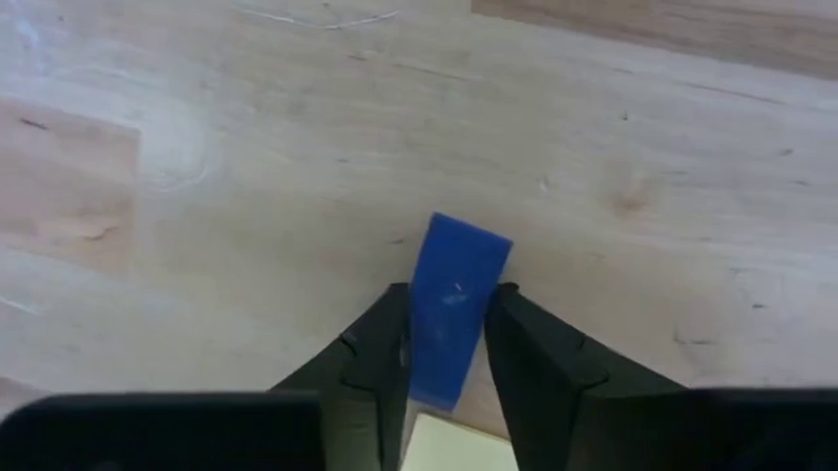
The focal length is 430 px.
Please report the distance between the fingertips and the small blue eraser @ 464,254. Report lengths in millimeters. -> 25 mm
